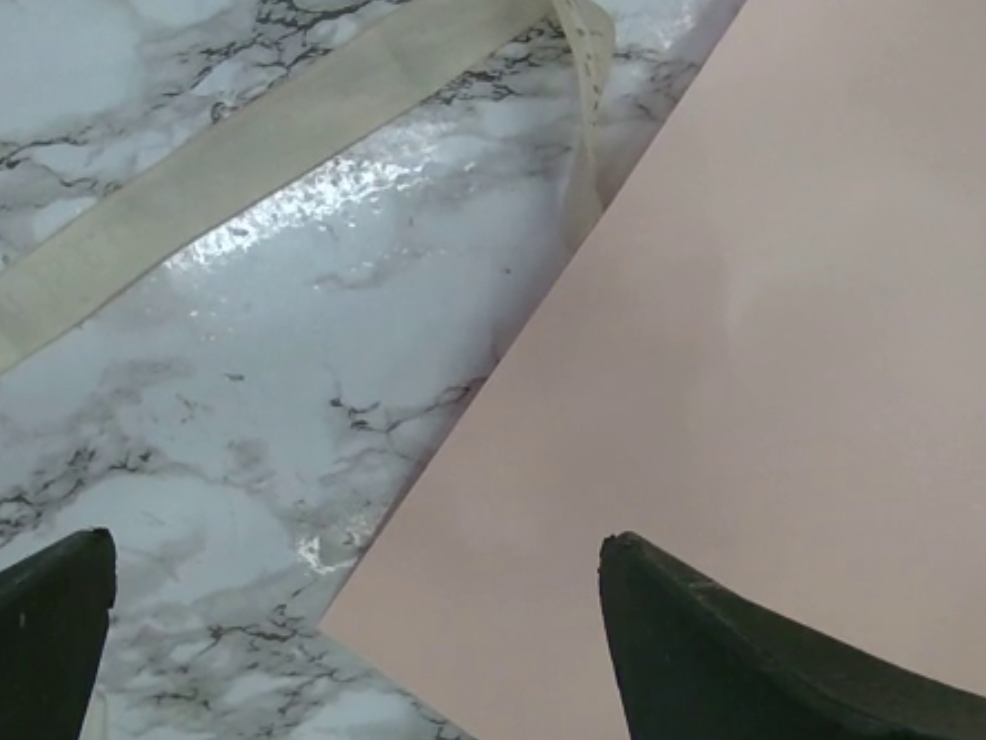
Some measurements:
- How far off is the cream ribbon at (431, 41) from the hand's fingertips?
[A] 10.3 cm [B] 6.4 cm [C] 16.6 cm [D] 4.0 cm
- C
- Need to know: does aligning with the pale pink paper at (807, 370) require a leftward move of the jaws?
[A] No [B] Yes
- A
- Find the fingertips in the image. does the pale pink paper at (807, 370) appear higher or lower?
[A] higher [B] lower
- A
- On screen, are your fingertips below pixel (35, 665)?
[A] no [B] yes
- A
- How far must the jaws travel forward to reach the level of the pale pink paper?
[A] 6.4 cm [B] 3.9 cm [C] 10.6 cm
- C
